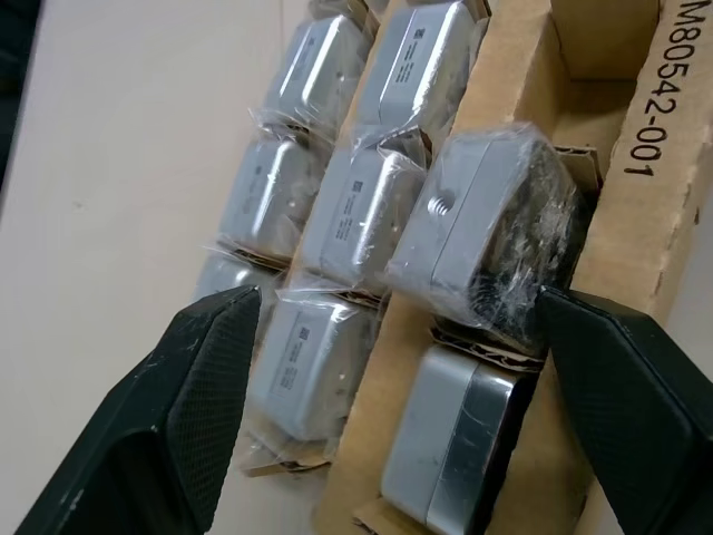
Query: Report the depth value at point (168, 483). Use centimetres.
Result: 6.0
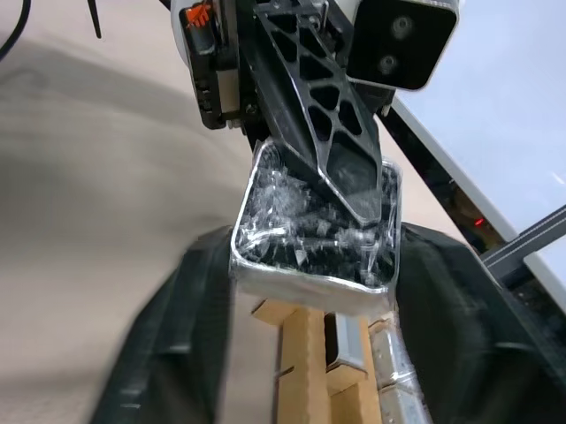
Query: Report the depth value at point (333, 377). Use centimetres.
Result: 22.7
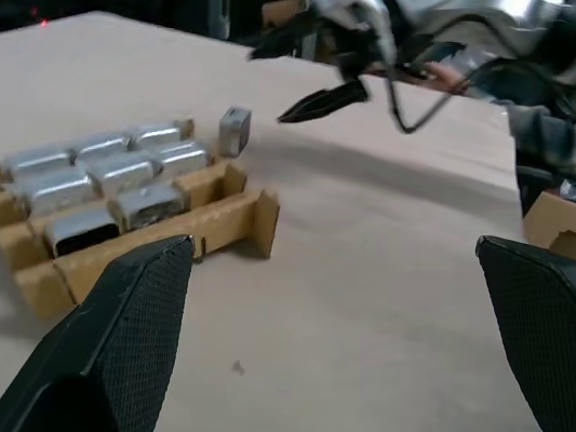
Query: Report the depth value at point (29, 273). Use centimetres.
Result: 23.6
